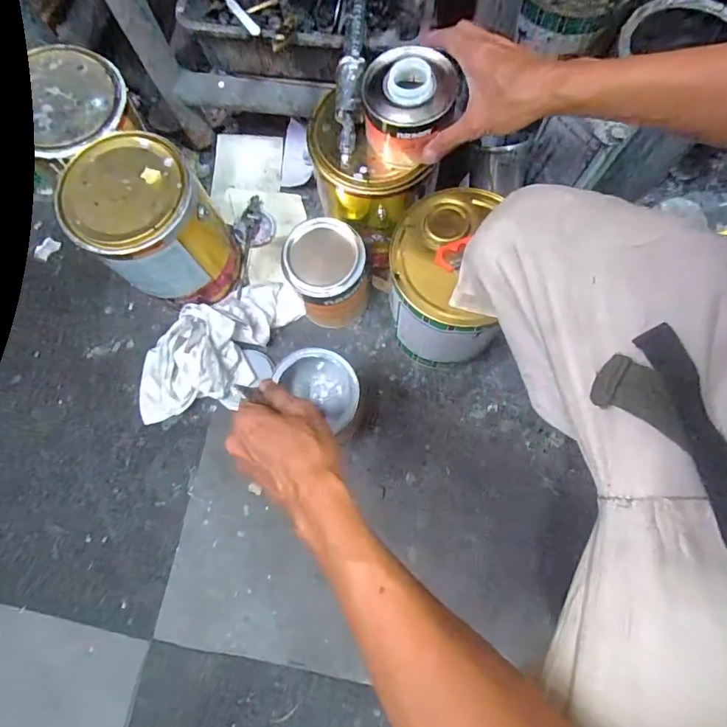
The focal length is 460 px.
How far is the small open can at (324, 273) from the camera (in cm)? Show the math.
Edges: (324, 216), (324, 327)
True size: about 15.5 cm
Size in the image = 327 - 216 = 111 px
Distance from the camera = focal length * true size / size in the image = 460 * 15.5 / 111 = 64.2 cm
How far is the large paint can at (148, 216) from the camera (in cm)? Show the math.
Edges: (104, 136), (214, 303)
True size: about 27.5 cm
Size in the image = sqrt((214 - 104)^2 + (303 - 136)^2) = 200 px
Distance from the camera = focal length * true size / size in the image = 460 * 27.5 / 200 = 63.2 cm
